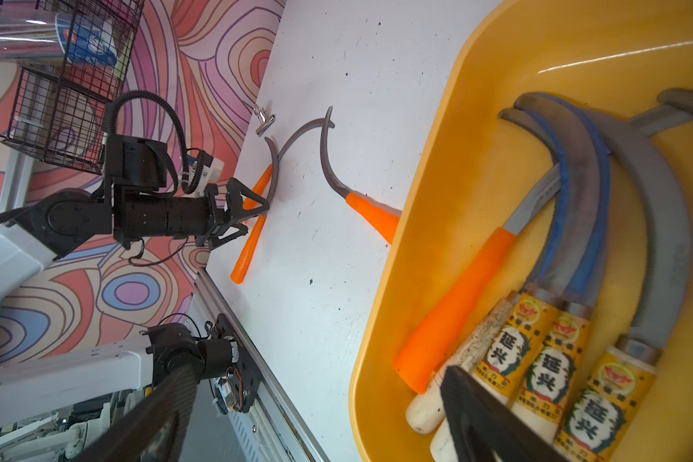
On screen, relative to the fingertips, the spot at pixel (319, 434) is lower.
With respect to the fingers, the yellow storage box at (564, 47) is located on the right.
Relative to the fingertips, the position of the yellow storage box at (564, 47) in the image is higher.
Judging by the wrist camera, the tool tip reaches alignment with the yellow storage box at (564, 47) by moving up.
